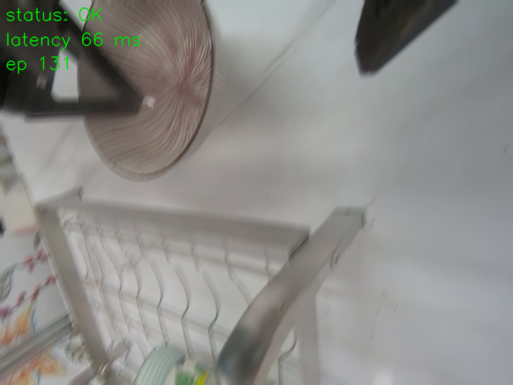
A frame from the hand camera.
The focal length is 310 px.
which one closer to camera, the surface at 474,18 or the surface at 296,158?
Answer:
The surface at 474,18
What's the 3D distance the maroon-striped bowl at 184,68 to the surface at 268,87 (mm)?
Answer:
Approximately 61 mm
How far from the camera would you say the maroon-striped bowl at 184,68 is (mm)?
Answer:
Approximately 220 mm
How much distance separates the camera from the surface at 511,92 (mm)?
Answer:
Approximately 176 mm
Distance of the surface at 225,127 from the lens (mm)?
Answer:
Approximately 263 mm
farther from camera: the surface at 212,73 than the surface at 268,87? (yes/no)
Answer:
No
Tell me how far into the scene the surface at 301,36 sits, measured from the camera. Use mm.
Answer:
Approximately 216 mm
